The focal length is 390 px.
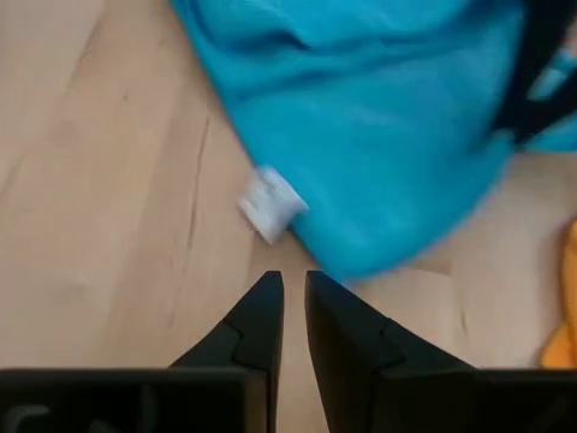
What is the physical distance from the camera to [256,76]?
0.600ft

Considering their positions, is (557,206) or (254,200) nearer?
(254,200)

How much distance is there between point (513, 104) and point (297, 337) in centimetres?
13.2

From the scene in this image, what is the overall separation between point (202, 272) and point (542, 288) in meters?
0.161

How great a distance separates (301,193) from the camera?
0.169m

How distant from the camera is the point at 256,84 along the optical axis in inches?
7.16

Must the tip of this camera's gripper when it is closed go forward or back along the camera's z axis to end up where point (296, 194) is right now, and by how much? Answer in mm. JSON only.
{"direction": "forward", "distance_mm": 54}

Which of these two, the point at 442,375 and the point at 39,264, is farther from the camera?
the point at 39,264

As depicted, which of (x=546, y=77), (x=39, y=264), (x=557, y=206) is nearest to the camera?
(x=39, y=264)

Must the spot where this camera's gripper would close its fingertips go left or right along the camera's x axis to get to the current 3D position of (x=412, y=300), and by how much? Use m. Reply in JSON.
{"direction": "right", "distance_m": 0.050}

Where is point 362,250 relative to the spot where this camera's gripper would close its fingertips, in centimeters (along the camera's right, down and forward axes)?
(2.7, -0.5, 5.7)

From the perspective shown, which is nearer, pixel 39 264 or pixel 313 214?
pixel 39 264

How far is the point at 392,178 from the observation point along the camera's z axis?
0.603 ft

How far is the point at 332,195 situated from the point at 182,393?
14.3cm

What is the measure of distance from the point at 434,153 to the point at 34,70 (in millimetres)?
186

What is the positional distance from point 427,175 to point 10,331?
181 millimetres

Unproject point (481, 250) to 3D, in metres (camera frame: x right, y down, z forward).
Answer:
(0.091, 0.016, 0.191)

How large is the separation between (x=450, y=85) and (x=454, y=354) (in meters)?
0.134

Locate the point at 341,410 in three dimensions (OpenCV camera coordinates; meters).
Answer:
(0.010, 0.038, 0.078)

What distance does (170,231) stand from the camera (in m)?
0.153

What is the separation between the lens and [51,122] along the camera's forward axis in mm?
155

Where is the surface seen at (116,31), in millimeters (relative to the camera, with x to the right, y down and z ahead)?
(-81, -87, 179)

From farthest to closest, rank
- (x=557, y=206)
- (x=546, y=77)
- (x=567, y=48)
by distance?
(x=567, y=48) > (x=557, y=206) > (x=546, y=77)

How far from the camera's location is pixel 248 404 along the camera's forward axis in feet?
0.119

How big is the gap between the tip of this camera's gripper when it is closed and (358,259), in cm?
6.1

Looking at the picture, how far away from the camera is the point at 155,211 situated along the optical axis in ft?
0.505

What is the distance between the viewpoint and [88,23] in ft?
0.580
